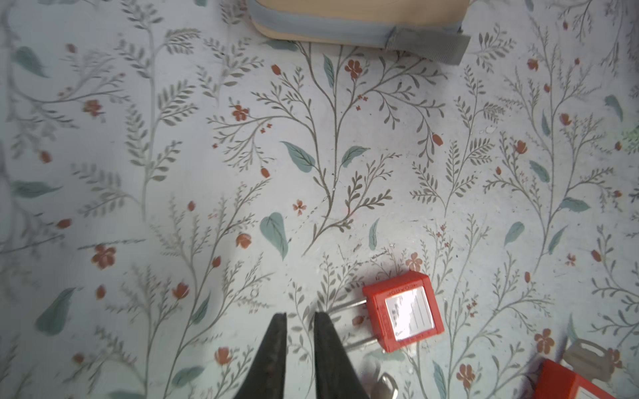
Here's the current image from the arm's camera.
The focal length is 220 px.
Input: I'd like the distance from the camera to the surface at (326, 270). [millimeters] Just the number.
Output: 175
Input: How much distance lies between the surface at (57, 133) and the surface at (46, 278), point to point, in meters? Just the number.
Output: 0.102
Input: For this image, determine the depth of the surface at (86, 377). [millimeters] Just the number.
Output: 153
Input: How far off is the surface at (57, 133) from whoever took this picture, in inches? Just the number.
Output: 6.8
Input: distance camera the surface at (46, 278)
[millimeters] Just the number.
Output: 159
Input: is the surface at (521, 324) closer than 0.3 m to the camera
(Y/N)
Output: Y
